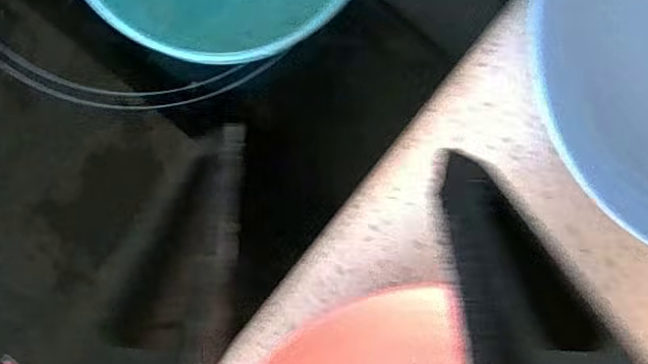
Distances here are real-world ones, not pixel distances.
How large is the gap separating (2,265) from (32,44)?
3.74 inches

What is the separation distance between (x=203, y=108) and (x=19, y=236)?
95 millimetres

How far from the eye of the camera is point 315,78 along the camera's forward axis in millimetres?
286

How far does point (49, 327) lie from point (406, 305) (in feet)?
0.497

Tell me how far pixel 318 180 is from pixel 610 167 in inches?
4.86

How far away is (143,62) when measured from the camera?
0.908ft

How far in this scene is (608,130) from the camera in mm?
290

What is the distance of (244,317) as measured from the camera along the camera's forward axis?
286 mm

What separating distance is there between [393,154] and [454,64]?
0.047m

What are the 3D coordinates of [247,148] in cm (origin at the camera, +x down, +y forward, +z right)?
(-1.4, 28.2, -3.3)

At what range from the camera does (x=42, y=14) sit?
0.886 ft

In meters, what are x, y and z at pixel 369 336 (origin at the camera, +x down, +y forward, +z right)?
(0.063, 0.269, 0.018)

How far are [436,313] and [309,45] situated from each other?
124mm

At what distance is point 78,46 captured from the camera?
0.273 metres

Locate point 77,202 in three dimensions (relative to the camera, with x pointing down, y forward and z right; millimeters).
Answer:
(9, 275, -105)

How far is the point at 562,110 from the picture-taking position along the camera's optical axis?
0.916 feet

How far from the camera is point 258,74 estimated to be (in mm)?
283

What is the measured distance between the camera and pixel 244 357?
0.942 ft
